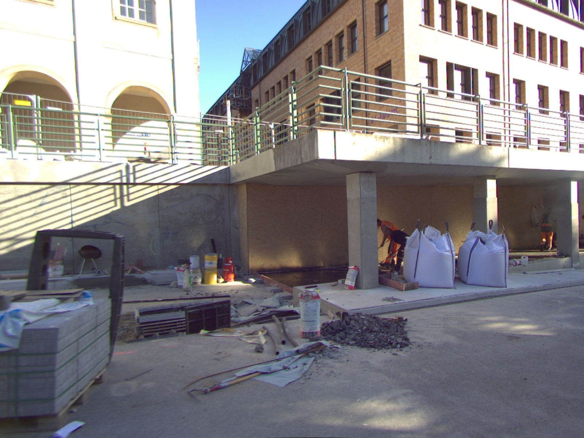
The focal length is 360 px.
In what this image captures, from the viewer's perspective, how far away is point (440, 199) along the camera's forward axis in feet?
46.2

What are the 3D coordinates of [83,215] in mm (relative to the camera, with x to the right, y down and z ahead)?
(-5159, -90, 9224)

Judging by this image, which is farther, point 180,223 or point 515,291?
point 180,223

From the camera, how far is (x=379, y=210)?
41.6 feet

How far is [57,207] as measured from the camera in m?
8.96

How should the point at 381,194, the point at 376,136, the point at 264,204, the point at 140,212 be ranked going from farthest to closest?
the point at 381,194, the point at 264,204, the point at 140,212, the point at 376,136

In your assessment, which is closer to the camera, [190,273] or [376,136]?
[376,136]

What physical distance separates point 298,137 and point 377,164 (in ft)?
5.76

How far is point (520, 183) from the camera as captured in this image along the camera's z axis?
1634 centimetres

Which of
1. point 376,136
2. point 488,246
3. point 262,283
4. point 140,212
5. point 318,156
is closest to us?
point 318,156

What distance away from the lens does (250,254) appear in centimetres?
1054

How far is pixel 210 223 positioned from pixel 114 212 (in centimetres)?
250

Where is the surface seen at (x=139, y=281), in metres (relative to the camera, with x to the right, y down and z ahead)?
(-3.72, 1.48, 9.02)

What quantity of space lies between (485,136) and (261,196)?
6233 millimetres

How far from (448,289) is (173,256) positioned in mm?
7182

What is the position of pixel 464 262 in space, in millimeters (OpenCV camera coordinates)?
(3955, 965, 8006)

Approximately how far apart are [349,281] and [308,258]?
423cm

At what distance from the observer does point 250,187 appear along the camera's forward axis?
1055cm

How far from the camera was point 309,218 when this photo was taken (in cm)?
1143

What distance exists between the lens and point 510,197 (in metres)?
16.1

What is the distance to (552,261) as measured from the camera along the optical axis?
10.7 metres

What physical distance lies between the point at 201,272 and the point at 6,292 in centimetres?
404
